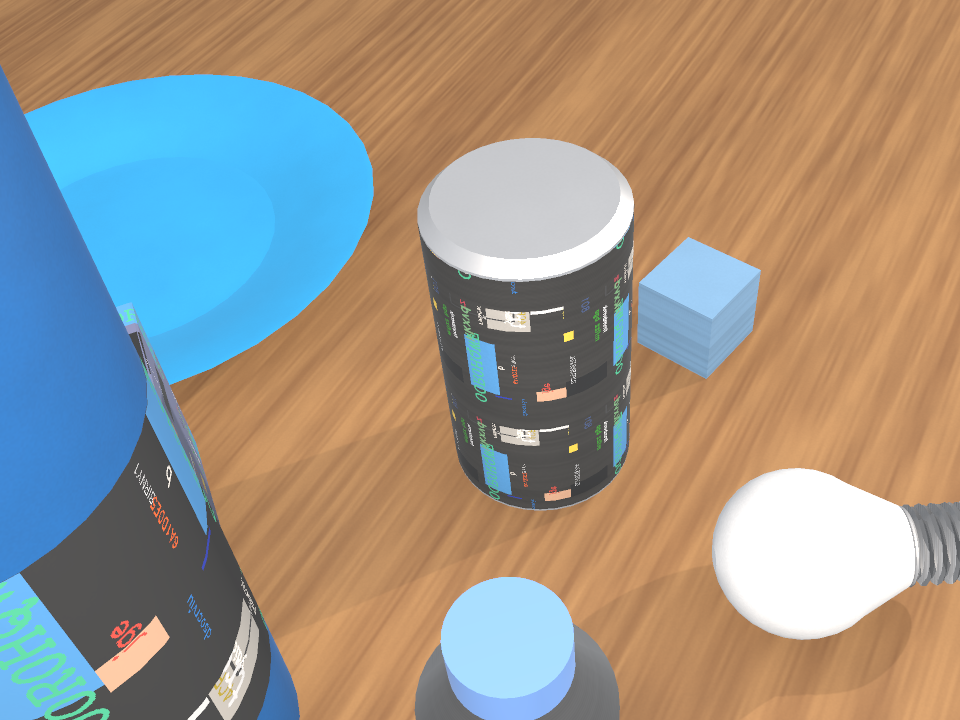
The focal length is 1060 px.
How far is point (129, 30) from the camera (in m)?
0.661
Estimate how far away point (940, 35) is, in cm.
57.6
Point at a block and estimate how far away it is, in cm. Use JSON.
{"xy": [697, 306], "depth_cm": 40.5}
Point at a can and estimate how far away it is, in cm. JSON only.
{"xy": [533, 316], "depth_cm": 31.1}
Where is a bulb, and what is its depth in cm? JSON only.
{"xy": [826, 551], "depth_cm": 31.0}
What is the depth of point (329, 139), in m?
0.530
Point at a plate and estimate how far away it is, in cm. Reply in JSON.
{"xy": [208, 204], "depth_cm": 52.5}
